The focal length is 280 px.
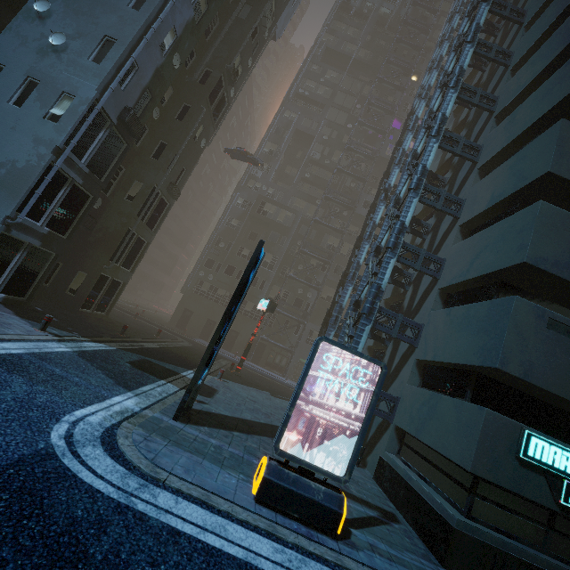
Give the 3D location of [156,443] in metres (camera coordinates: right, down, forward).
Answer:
(-2.64, 3.27, 5.86)

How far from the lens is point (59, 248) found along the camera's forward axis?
12.4 metres

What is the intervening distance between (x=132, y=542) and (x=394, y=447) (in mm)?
9365

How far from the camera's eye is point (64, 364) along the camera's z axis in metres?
7.93

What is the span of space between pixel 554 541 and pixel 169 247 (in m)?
59.3

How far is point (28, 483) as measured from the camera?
3633 mm

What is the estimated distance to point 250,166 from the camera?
41.4 metres

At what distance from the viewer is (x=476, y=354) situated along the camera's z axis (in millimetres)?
7934

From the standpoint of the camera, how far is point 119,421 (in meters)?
6.26

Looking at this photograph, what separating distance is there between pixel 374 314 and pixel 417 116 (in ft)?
56.6

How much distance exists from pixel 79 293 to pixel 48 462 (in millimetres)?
13580

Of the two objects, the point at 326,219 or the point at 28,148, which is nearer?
the point at 28,148

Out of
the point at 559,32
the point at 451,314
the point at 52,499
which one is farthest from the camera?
the point at 559,32

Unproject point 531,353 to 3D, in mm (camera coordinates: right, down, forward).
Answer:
(6200, 1715, 7176)

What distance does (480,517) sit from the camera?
6688 millimetres

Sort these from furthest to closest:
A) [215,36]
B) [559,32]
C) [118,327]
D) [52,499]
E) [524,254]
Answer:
[215,36]
[118,327]
[559,32]
[524,254]
[52,499]

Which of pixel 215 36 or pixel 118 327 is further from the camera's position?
pixel 215 36

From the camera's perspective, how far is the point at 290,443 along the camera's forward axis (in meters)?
9.87

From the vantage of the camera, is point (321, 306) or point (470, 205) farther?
point (321, 306)

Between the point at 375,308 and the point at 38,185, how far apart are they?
13.5 metres

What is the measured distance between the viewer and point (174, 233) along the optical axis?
5441 centimetres

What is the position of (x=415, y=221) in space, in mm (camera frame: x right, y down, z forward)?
(6939, -3386, 15156)

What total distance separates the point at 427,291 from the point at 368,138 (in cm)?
3515
